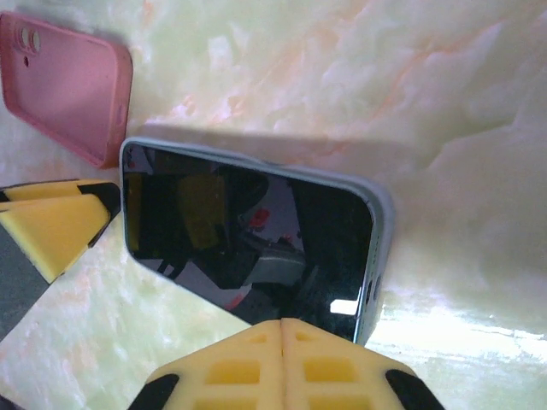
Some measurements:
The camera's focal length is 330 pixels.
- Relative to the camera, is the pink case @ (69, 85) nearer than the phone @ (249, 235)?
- Nope
